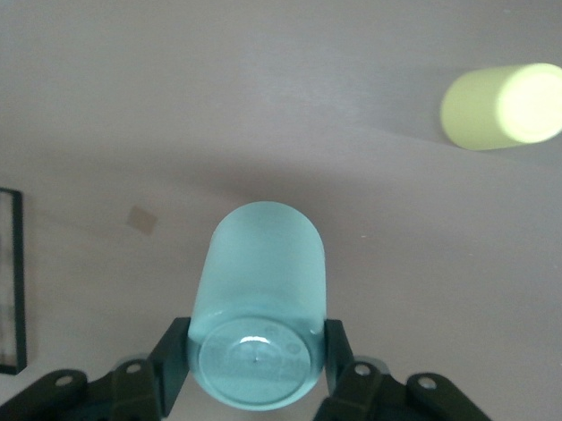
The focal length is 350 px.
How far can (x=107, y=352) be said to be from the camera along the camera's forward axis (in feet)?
1.358

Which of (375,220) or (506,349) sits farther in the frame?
(506,349)

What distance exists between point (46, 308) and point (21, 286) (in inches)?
1.46

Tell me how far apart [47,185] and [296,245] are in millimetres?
331

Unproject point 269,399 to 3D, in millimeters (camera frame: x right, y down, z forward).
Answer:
(-5, 77, 140)

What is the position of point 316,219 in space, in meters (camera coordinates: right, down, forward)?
(0.037, 0.009, 0.363)

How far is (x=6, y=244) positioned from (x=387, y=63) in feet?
1.481

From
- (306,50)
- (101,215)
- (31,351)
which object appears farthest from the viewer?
(31,351)

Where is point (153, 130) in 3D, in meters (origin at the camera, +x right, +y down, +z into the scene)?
(-0.130, -0.081, 0.352)

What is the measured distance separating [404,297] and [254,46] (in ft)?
0.990

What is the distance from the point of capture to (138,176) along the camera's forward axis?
36.4cm

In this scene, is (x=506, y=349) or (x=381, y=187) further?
(x=506, y=349)

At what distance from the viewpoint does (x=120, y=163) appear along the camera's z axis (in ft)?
1.185

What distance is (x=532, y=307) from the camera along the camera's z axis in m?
0.371

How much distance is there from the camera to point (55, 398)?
0.324 ft

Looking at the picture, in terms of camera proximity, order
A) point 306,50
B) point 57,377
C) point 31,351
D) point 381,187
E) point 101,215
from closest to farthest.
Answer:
point 57,377
point 306,50
point 381,187
point 101,215
point 31,351

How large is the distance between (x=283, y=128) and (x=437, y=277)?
0.227 metres

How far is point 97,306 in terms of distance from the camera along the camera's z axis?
1.314ft

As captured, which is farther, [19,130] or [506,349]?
[506,349]

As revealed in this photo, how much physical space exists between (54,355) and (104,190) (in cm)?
22.2

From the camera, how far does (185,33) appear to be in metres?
0.329

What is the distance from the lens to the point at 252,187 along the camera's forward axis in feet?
1.179

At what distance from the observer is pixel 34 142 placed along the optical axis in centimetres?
36.1
